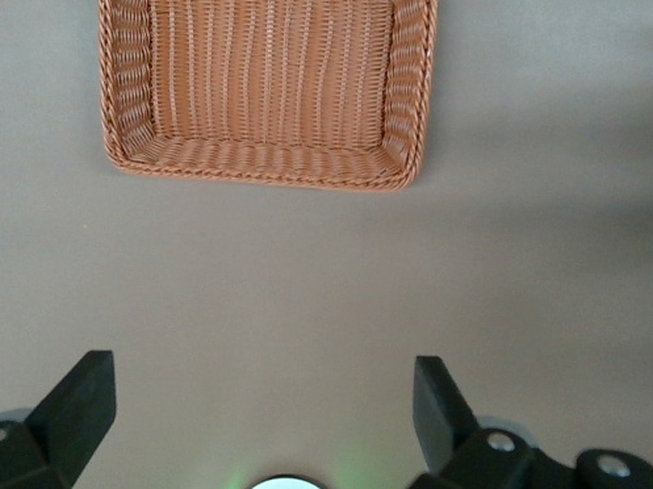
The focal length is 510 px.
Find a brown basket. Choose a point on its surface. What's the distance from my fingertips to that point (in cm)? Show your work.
Where the fingertips would meet: at (265, 383), depth ≈ 16.4 cm
Brown basket: at (264, 61), depth ≈ 58.7 cm
Forward = object depth - fingertip depth = 58.7 - 16.4 = 42.3 cm
Right of the fingertips ≈ -2.7 cm
Down from the fingertips ≈ -21.2 cm
Distance = sqrt(forward^2 + right^2 + down^2) = sqrt(42.3^2 + (-2.7)^2 + (-21.2)^2) = 47.4 cm
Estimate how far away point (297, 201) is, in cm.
62.7
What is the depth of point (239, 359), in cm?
67.7
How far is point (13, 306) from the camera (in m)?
0.672
